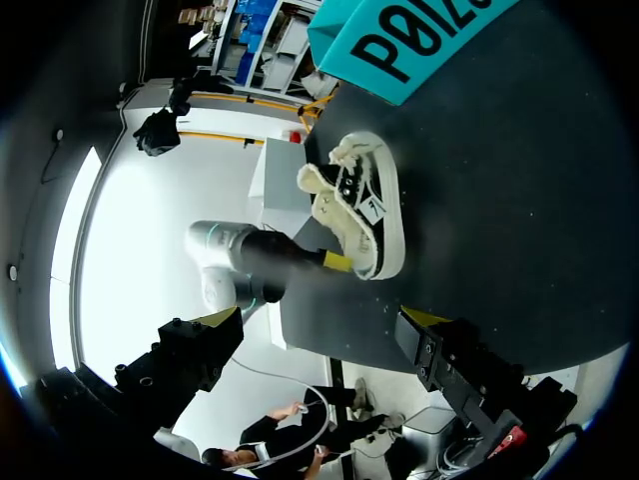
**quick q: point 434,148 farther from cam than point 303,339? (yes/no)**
No.

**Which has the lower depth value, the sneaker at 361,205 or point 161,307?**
sneaker at 361,205

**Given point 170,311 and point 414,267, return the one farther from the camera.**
point 170,311

